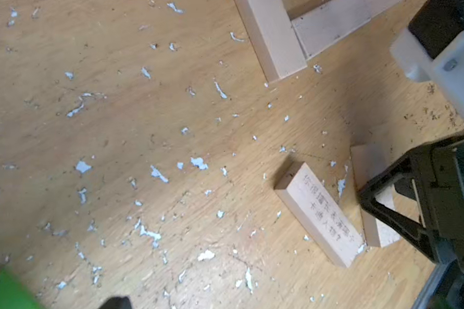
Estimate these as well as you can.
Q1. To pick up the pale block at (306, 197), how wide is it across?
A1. ~2.8 cm

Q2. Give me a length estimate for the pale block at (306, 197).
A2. ~7.8 cm

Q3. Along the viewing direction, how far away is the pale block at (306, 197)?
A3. ~23.4 cm

